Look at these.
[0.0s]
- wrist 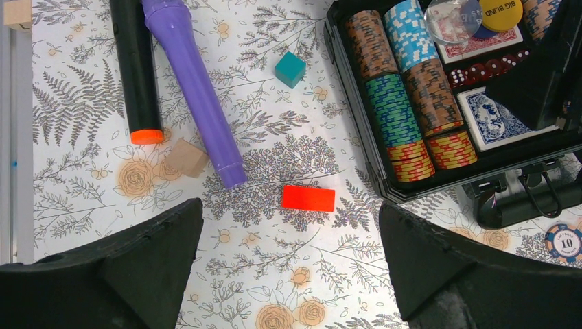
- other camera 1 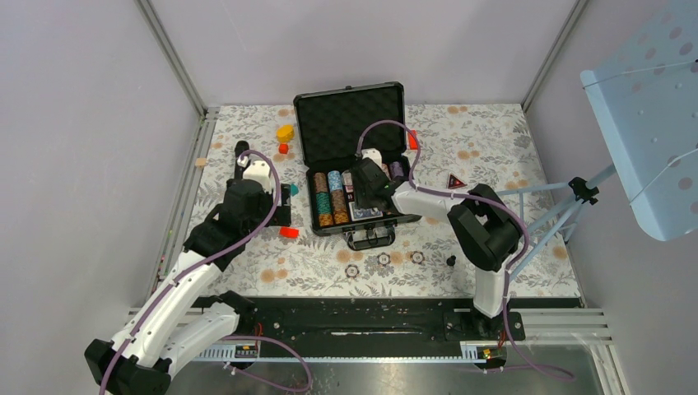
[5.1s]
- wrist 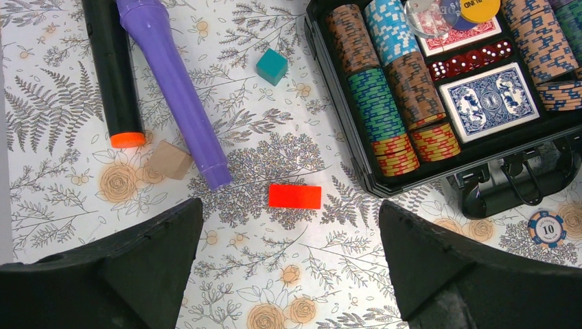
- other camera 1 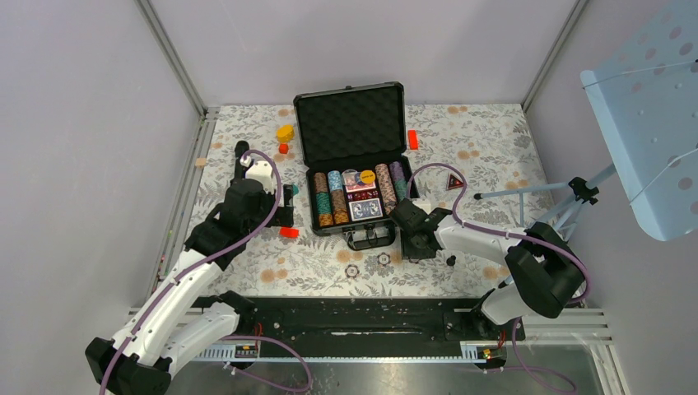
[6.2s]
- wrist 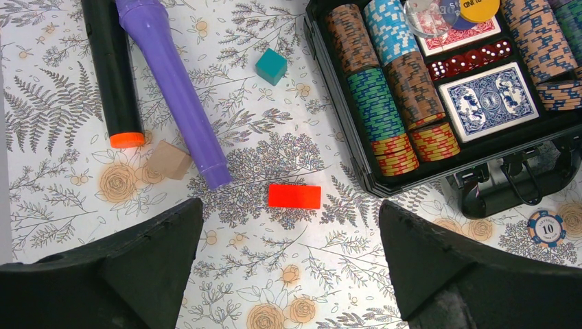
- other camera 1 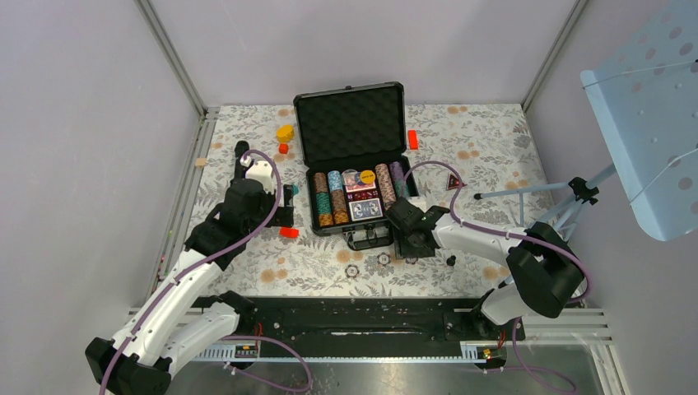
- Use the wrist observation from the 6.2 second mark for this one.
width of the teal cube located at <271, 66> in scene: 0.031 m.
